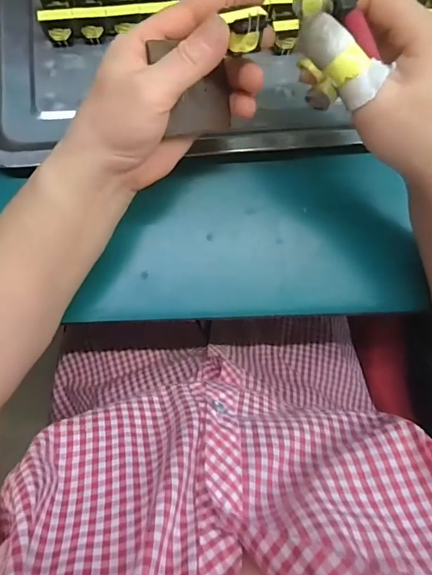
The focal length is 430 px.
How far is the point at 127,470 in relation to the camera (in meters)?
0.258

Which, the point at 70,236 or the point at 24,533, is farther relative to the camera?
the point at 70,236

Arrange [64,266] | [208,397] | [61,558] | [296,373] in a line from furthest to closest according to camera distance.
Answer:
[296,373] > [208,397] > [64,266] > [61,558]

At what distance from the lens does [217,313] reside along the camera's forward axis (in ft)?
1.058

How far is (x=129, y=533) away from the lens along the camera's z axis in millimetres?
226

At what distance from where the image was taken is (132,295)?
0.310 meters

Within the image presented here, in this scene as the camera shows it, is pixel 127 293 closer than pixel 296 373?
Yes

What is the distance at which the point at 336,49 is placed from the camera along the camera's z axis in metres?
0.195

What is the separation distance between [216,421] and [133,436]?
5.1cm

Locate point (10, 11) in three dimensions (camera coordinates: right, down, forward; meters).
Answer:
(-0.159, -0.214, 0.303)

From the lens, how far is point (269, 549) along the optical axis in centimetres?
19.9

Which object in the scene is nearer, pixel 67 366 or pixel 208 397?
pixel 208 397

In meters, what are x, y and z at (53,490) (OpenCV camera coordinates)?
(-0.086, 0.104, 0.240)

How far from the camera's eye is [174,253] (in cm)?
31.4

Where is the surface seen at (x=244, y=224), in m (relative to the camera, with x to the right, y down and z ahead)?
(0.020, -0.048, 0.317)

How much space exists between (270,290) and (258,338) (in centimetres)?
21.1

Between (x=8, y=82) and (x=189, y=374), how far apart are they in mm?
308

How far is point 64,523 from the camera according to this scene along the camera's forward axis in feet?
0.761

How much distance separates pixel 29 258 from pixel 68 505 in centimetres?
13.2

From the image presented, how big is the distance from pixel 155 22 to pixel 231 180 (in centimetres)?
13.0

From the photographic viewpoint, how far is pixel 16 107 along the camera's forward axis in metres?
0.302

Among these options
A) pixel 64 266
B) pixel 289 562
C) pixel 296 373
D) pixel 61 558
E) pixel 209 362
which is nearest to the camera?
pixel 289 562

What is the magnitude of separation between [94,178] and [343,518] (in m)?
0.206
